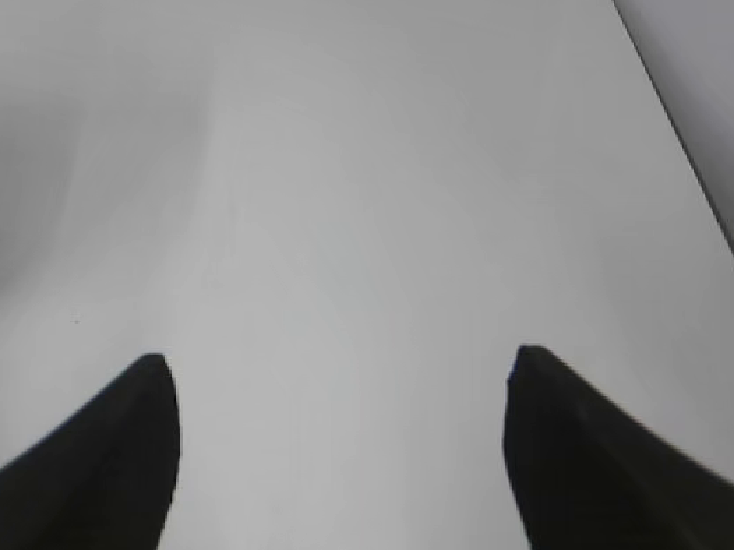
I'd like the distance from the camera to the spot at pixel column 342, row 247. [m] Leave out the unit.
0.421

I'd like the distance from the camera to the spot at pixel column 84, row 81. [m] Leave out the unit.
0.484

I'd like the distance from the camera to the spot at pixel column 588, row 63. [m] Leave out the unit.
0.549

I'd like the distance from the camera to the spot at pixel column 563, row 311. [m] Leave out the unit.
0.408

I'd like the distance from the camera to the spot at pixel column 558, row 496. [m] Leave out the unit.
0.100

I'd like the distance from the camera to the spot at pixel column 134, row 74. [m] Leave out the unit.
0.494

